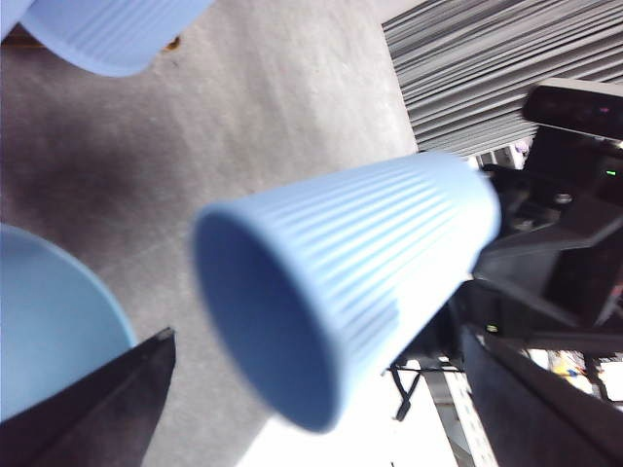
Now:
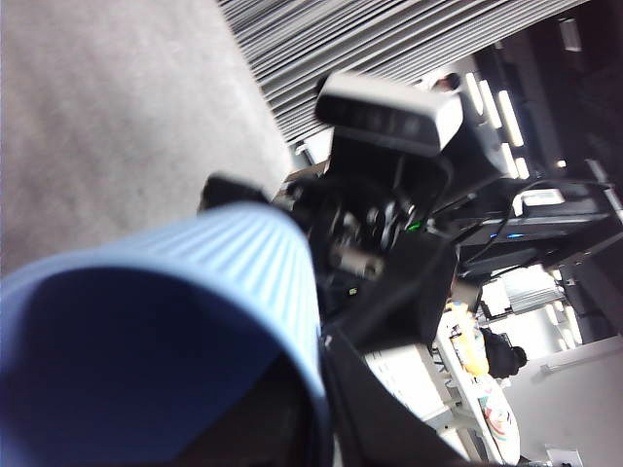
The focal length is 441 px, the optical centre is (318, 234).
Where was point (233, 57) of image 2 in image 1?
[390, 84]
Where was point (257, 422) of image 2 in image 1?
on the gripper
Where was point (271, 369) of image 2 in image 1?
on the gripper
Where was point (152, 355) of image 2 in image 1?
hidden
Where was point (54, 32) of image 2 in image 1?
[258, 44]
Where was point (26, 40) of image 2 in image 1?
[237, 48]
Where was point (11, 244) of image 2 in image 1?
hidden
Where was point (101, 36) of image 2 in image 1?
[291, 52]
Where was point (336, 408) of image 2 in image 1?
on the gripper
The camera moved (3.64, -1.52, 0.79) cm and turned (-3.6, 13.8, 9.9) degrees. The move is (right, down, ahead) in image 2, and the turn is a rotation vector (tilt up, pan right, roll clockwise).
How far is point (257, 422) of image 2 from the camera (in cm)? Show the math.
In image 1: it moves with the camera, so can't triangulate
Depth ≈ 7.7 cm
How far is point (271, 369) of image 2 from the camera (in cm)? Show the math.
In image 1: it moves with the camera, so can't triangulate
Depth ≈ 9.7 cm
